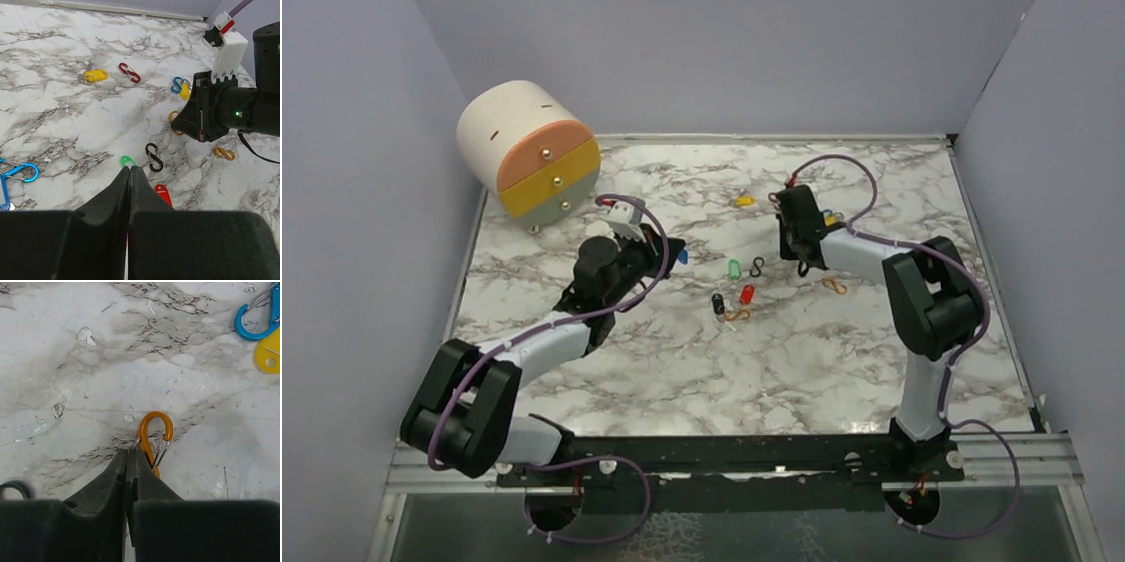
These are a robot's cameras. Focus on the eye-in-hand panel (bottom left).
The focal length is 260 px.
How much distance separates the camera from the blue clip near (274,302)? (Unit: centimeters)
14.2 centimetres.
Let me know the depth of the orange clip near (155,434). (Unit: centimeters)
15.6 centimetres.
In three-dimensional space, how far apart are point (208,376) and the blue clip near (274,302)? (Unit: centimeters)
5.3 centimetres.
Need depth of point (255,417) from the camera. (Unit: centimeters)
15.7 centimetres.
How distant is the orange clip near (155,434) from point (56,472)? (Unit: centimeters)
6.4 centimetres.
